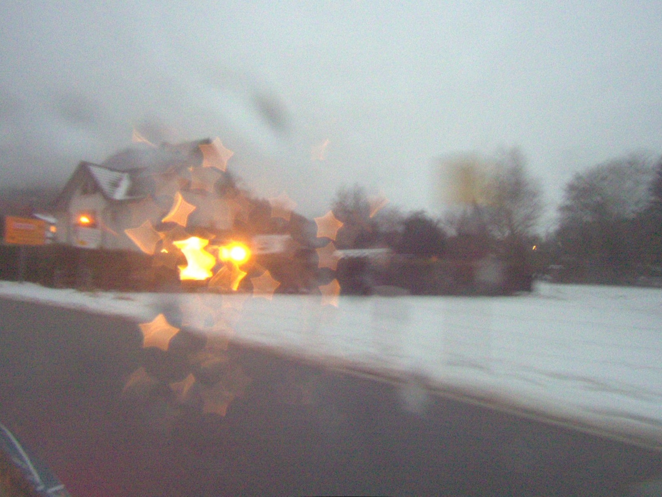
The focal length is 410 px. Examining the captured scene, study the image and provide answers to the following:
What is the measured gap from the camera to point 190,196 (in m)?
34.8

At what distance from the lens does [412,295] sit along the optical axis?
2690 centimetres

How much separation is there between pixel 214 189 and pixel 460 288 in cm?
2302

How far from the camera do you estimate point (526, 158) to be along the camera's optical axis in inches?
1307

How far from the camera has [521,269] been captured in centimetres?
2684

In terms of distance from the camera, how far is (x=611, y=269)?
47142 mm

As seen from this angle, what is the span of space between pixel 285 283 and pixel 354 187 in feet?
95.3

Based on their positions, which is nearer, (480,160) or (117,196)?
(480,160)

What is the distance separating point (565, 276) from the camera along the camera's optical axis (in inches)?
1769

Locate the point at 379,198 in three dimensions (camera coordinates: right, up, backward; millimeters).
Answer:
(4335, 4334, -36582)

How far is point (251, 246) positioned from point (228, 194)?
17.1ft

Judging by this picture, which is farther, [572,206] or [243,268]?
[572,206]

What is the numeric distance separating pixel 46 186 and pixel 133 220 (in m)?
10.6

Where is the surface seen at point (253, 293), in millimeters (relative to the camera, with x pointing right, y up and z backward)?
(-4908, -2790, -26689)

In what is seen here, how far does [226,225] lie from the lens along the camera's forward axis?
38.6 m

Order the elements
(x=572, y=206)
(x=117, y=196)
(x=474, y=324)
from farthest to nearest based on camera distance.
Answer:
(x=572, y=206)
(x=117, y=196)
(x=474, y=324)

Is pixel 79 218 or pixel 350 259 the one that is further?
pixel 79 218

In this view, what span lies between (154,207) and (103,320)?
23.8 m

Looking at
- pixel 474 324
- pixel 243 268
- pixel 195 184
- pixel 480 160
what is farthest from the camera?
pixel 195 184

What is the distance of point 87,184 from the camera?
3279 centimetres

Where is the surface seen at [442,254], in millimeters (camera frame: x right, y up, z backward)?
(9222, -458, -33723)

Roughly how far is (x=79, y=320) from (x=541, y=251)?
1096 inches

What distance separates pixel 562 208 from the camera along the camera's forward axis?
4704 centimetres
